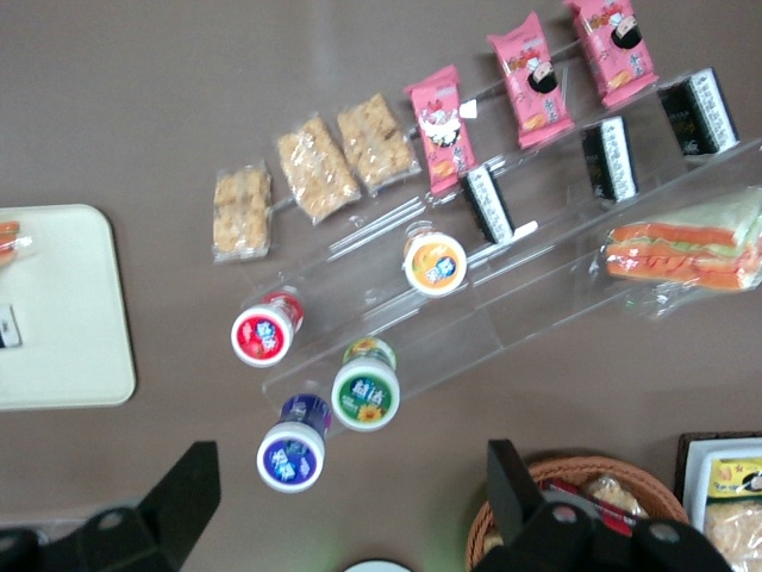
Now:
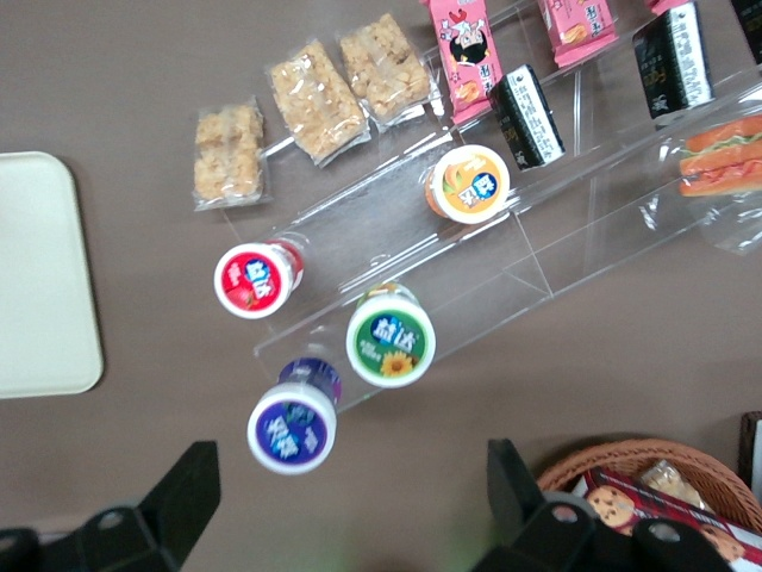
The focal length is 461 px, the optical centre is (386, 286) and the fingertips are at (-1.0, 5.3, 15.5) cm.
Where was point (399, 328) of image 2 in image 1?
[372, 386]
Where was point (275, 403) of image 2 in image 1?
[278, 439]
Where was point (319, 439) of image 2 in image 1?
[311, 465]
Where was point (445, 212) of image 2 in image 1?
[414, 286]
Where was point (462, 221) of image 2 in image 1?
[428, 293]
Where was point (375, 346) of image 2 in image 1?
[354, 399]
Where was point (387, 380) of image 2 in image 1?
[362, 424]
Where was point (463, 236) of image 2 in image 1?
[431, 301]
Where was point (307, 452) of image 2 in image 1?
[302, 475]
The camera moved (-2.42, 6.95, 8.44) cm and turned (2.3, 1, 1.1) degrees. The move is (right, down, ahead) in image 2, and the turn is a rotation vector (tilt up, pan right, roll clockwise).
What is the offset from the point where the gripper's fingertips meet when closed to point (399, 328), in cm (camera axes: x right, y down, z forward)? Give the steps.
In image 1: (372, 386)
Lens distortion: small
With the camera's turn undone = (372, 386) rotated by (-2.3, -1, -1.1) degrees = (366, 406)
Parallax in y = 406 - 328 = 78 px
Pixels from centre = 406 - 286 = 120 px
Depth = (focal length × move down - pixels from centre × move ahead) / parallax = (461 × 6.95 - 120 × 8.44) / 78 = (3203.95 - 1012.8) / 78 = 2191.15 / 78 = 28.1 cm
Right of the camera = (x - centre x) × depth / focal length = (399 - 386) × 28.1 / 461 = 0.8 cm
Down from the camera = (y - centre y) × depth / focal length = (328 - 286) × 28.1 / 461 = 2.6 cm
Offset = (right, down, depth) - fingertips = (0.8, 2.6, 28.1) - (-1.0, 5.3, 15.5) = (1.8, -2.7, 12.6) cm
Would the fingertips close on that exact spot? no
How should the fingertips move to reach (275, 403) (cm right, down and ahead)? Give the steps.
In image 1: (278, 439)
Lens distortion: small
With the camera's turn undone = (278, 439) rotated by (-2.3, -1, -1.1) degrees = (271, 463)
Parallax in y = 463 - 403 = 60 px
Pixels from centre = 463 - 286 = 177 px
Depth = (focal length × move down - pixels from centre × move ahead) / parallax = (461 × 6.95 - 177 × 8.44) / 60 = (3203.95 - 1493.88) / 60 = 1710.07 / 60 = 28.5 cm
Right of the camera = (x - centre x) × depth / focal length = (275 - 386) × 28.5 / 461 = -6.9 cm
Down from the camera = (y - centre y) × depth / focal length = (403 - 286) × 28.5 / 461 = 7.2 cm
Offset = (right, down, depth) - fingertips = (-6.9, 7.2, 28.5) - (-1.0, 5.3, 15.5) = (-5.9, 1.9, 13.0) cm
Would the fingertips close on that exact spot? no
